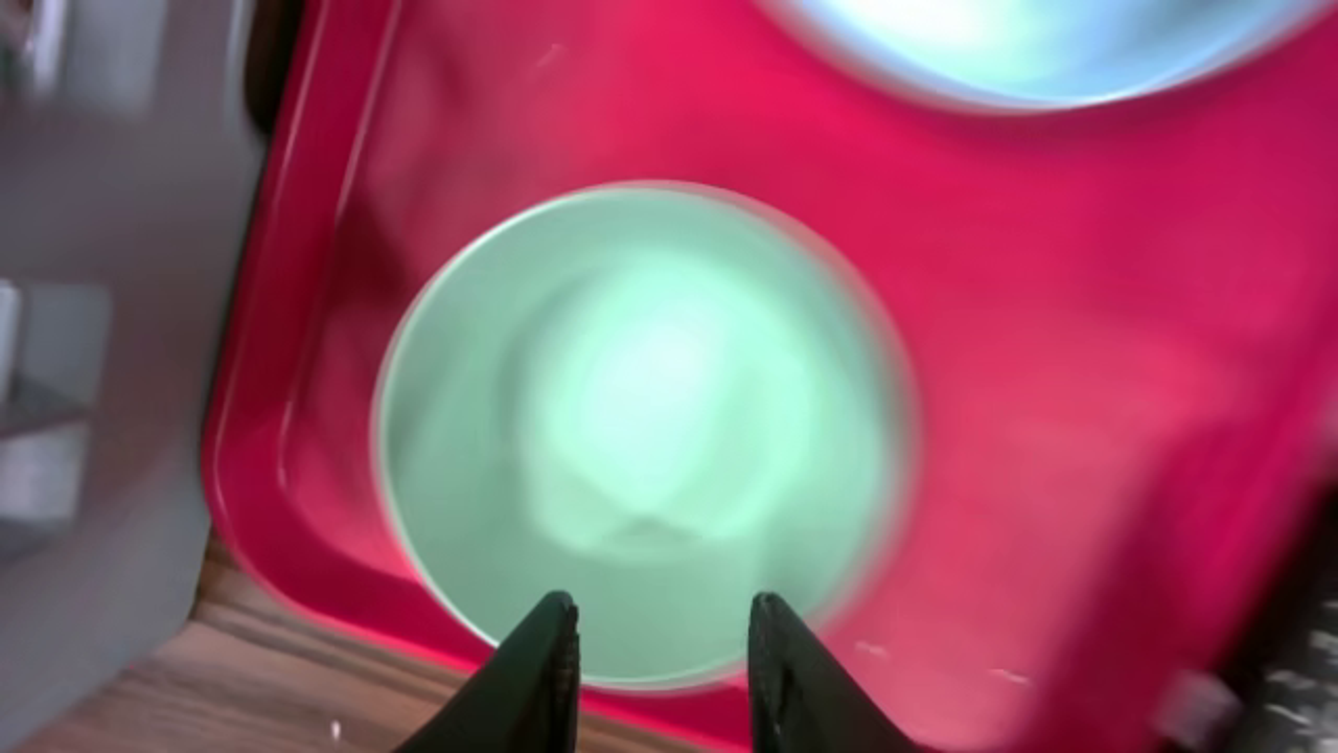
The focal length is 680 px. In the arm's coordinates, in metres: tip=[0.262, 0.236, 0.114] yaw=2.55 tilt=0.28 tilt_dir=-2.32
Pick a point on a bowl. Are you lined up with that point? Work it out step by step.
Bowl: pixel (636, 427)
Going straight down, the gripper lands at: (647, 429)
Error right in the image ≈ -0.003 m
Error up in the image ≈ 0.001 m
Image right, in the arm's axes = (cos(yaw), sin(yaw)) = (cos(2.55), sin(2.55)) = (-0.830, 0.558)
Image up, in the arm's axes = (-sin(yaw), cos(yaw)) = (-0.558, -0.830)
Move = error right × image right + error up × image up = -0.003 × (-0.830, 0.558) + 0.001 × (-0.558, -0.830) = (0.002, -0.003) m
New position = tip + move = (0.262, 0.236) + (0.002, -0.003) = (0.264, 0.233) m
Length of the move = √(0.002² + (-0.003)²) = 0.004 m
Lined up (within 0.02 m)? 0.004 < 0.02, so yes
